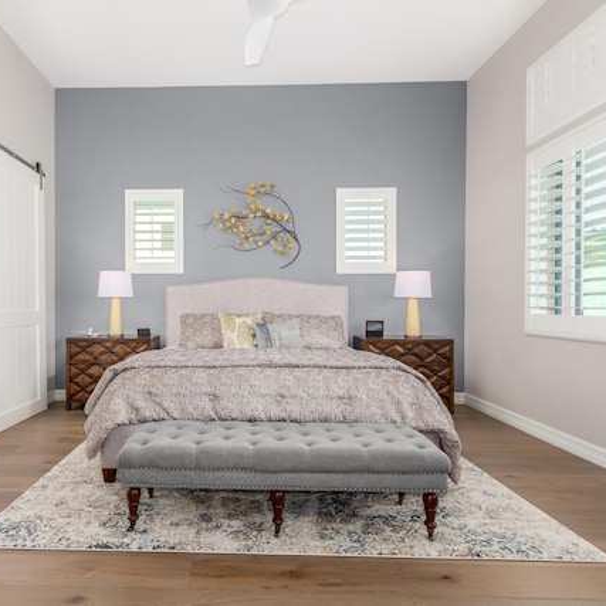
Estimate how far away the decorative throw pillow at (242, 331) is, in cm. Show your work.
Edges: (218, 320), (261, 320)
Actual span: about 37.6 cm
Span in the image = 261 - 218 = 43 px
Focal length: about 530 px
Distance from the camera = focal length * actual span / span in the image = 530 * 37.6 / 43 = 463.4 cm
